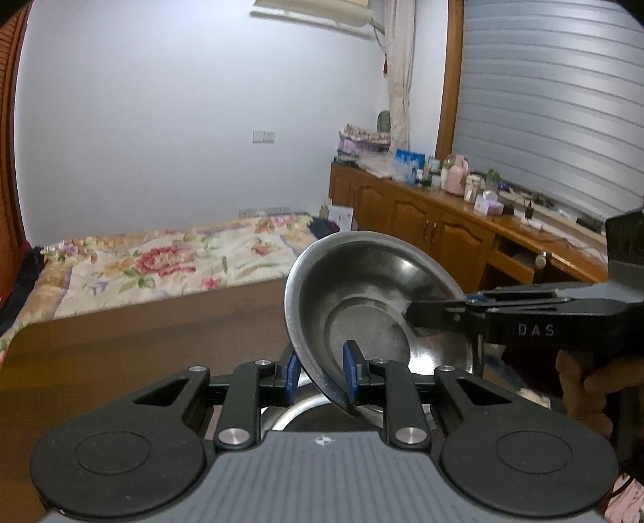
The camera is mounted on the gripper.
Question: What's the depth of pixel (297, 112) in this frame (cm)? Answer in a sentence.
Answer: The estimated depth of pixel (297, 112) from the camera is 194.6 cm.

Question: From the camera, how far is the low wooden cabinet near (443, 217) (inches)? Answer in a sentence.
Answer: The low wooden cabinet near (443, 217) has a depth from the camera of 54.6 in.

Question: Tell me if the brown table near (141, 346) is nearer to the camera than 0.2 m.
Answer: No

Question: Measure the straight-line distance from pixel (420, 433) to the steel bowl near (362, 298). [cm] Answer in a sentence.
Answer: Measured in 3D, the distance from pixel (420, 433) to the steel bowl near (362, 298) is 14.2 cm.

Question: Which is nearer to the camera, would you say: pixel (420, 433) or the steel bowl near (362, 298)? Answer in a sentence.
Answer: Comparing pixel (420, 433) with the steel bowl near (362, 298), the nearer to the camera is pixel (420, 433).

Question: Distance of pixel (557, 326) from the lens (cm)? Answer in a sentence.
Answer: Seen from the camera, pixel (557, 326) lies at a depth of 11.1 cm.

